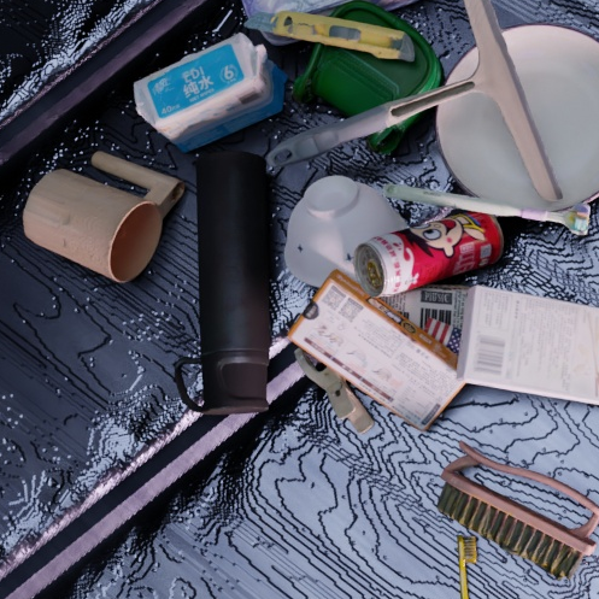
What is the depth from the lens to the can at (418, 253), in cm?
99.1
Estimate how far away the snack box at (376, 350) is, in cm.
98.6
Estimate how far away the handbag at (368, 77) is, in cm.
107.0
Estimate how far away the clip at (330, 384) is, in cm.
102.1
